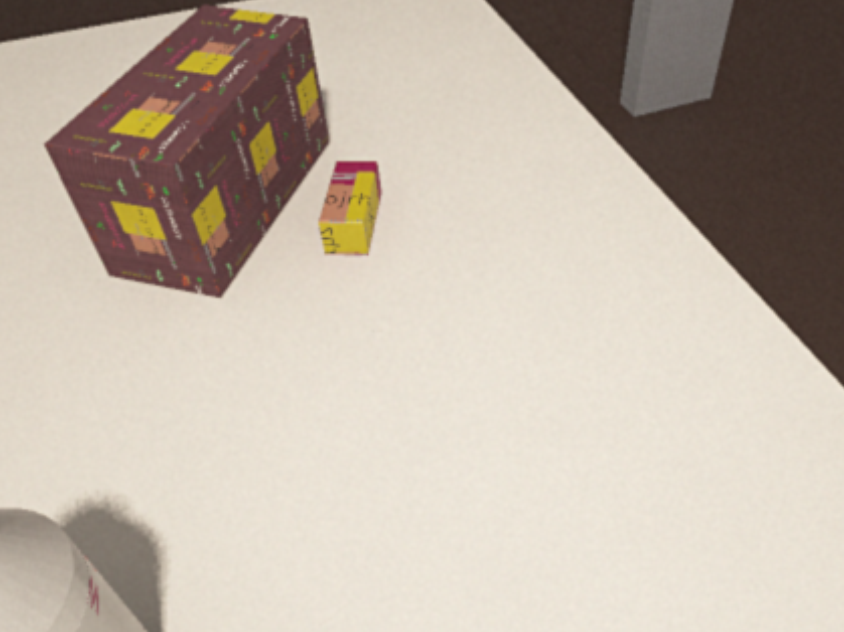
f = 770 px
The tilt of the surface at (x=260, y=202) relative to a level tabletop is 90 deg.
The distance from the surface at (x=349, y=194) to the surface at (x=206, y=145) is 9.0cm.
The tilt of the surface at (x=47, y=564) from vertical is 31 deg.
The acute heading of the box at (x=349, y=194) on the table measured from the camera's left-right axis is 84 deg.
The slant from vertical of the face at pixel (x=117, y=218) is 0 deg.
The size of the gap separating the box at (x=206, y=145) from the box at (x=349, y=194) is 2.9cm.
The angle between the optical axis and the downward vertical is 43 deg.
